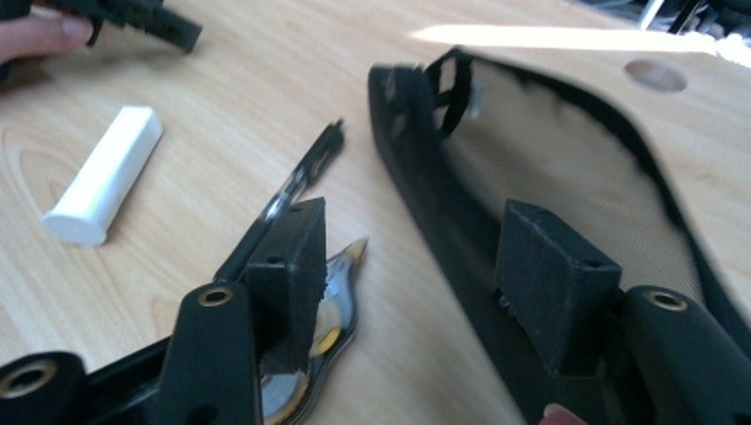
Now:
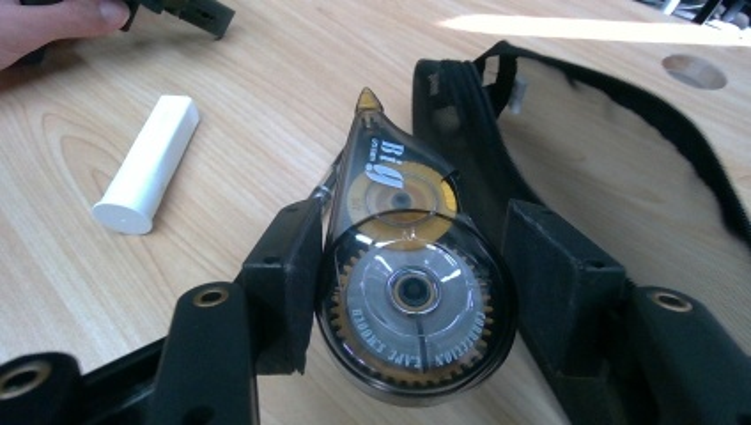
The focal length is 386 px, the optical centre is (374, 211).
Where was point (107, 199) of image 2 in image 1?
[58, 210]
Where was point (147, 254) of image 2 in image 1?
[101, 265]
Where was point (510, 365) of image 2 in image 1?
[466, 367]
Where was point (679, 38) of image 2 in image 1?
[642, 45]
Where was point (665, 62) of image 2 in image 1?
[627, 68]
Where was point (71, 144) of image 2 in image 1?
[31, 158]
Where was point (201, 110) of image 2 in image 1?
[165, 123]
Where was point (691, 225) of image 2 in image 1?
[652, 223]
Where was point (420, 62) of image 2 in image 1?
[373, 69]
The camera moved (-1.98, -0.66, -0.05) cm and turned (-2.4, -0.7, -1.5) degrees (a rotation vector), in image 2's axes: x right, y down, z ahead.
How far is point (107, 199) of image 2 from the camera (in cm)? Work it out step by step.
In image 1: (58, 210)
Lens distortion: small
Corrected for the turn = (58, 210) rotated by (2.4, 0.7, 1.5) degrees = (66, 186)
Parallax in x = 66 − 107 = -41 px
Pixels from centre = 66 − 374 = -308 px
Depth = (focal length × move right − pixels from centre × move ahead) / parallax = (386 × (-1.98) − (-308) × (-0.05)) / (-41) = (-764.28 − 15.4) / (-41) = -779.68 / (-41) = 19.0 cm
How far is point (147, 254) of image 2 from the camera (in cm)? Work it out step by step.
In image 1: (101, 265)
Lens distortion: small
Corrected for the turn = (101, 265) rotated by (2.4, 0.7, 1.5) degrees = (108, 241)
Parallax in x = 108 − 147 = -39 px
Pixels from centre = 108 − 374 = -266 px
Depth = (focal length × move right − pixels from centre × move ahead) / parallax = (386 × (-1.98) − (-266) × (-0.05)) / (-39) = (-764.28 − 13.3) / (-39) = -777.58 / (-39) = 19.9 cm
